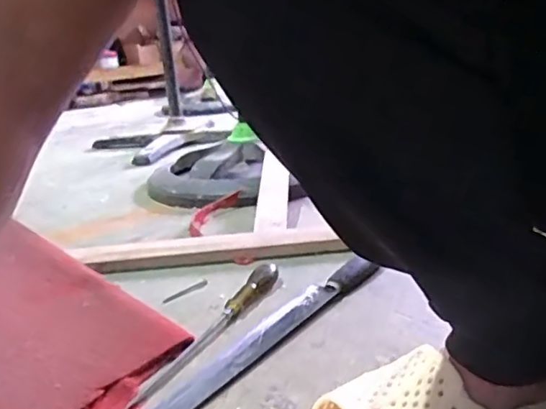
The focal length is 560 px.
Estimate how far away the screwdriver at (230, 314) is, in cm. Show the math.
Edges: (127, 408), (275, 265)
Real size parallel to the image plane: about 24.4 cm
Size in pixels = sqrt((275 - 127)^2 + (408 - 265)^2) = 206 px
Distance = focal length * real size / size in pixels = 560 * 24.4 / 206 = 66.3 cm
